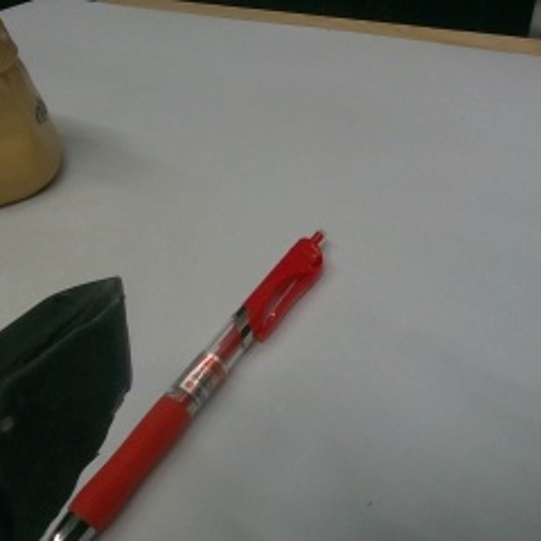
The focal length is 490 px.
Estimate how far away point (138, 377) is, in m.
0.170
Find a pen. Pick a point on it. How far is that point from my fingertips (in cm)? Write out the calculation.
Where the fingertips would meet: at (355, 298), depth: about 11.2 cm
Pen: at (100, 501), depth: about 13.0 cm
Ahead = object depth - fingertip depth = 13.0 - 11.2 = 1.8 cm
Right of the fingertips: about -6.7 cm
Down from the fingertips: about 5.5 cm
Straight-line distance = sqrt(ahead^2 + right^2 + down^2) = sqrt(1.8^2 + (-6.7)^2 + 5.5^2) = 8.9 cm
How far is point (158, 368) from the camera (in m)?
0.173
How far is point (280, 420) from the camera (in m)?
0.156
